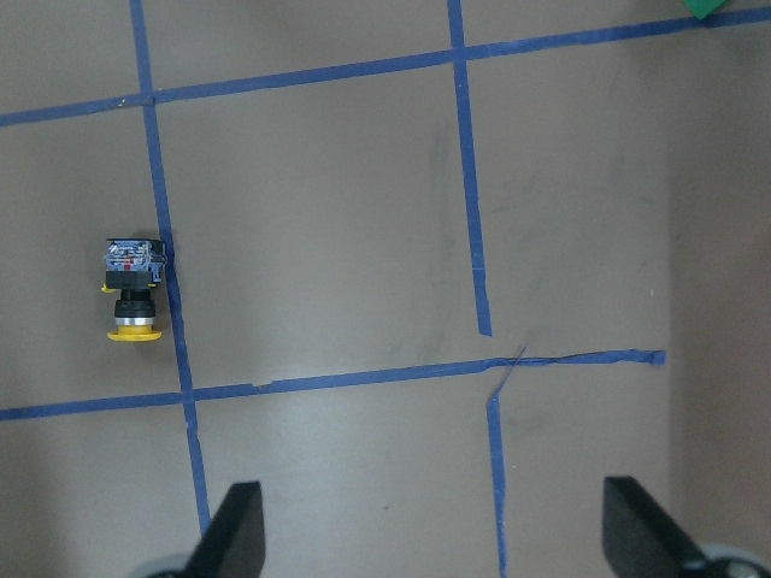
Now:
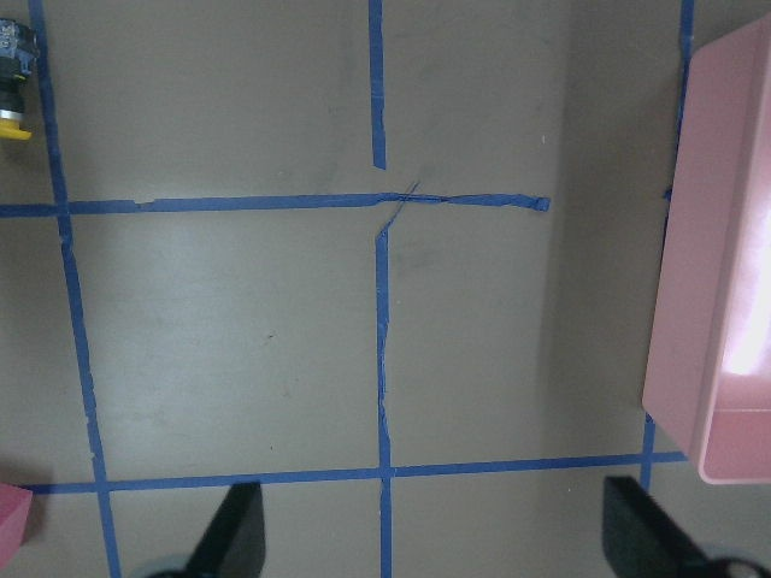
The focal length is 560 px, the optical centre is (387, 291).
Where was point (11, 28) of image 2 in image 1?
[145, 246]
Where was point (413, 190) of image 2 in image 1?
[522, 354]
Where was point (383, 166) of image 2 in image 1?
[489, 333]
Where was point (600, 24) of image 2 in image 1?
[698, 177]
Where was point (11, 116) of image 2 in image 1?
[145, 322]
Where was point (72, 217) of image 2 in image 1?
[197, 403]
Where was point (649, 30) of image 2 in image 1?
[752, 177]
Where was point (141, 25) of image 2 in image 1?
[256, 226]
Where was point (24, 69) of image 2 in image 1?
[156, 278]
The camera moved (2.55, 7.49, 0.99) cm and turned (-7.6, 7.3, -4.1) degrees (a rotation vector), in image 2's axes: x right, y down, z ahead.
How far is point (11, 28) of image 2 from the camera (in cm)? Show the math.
In image 1: (145, 246)
Lens distortion: small
Without the rotation = (145, 246) rotated by (7.6, -7.3, 4.1) degrees = (55, 143)
Disparity in y = 143 - 28 = 115 px
Pixels from centre = 143 - 291 = -148 px
Depth = (focal length * move down - pixels from centre * move ahead) / disparity = (560 * 7.49 - (-148) * 0.99) / 115 = (4194.4 - (-146.52)) / 115 = 4340.92 / 115 = 37.7 cm
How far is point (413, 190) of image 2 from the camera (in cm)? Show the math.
In image 1: (522, 354)
Lens distortion: small
Without the rotation = (522, 354) rotated by (7.6, -7.3, 4.1) degrees = (446, 286)
Disparity in y = 286 - 190 = 96 px
Pixels from centre = 286 - 291 = -5 px
Depth = (focal length * move down - pixels from centre * move ahead) / disparity = (560 * 7.49 - (-5) * 0.99) / 96 = (4194.4 - (-4.95)) / 96 = 4199.35 / 96 = 43.7 cm
